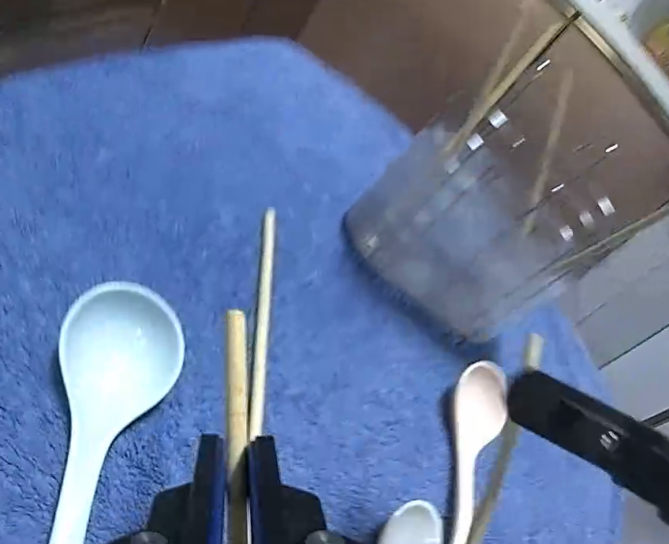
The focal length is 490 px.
Q: What's the camera depth reading for the bamboo chopstick at (235, 391) in centimetres?
A: ~11.9 centimetres
Q: Where along the depth axis is point (304, 270), counting from the camera in centimetres?
A: ~29.1 centimetres
Q: Is point (87, 403) farther from the camera than point (5, 15)? Yes or no?
A: no
Q: What is the depth value of point (226, 225) in centimetres?
A: ~27.3 centimetres
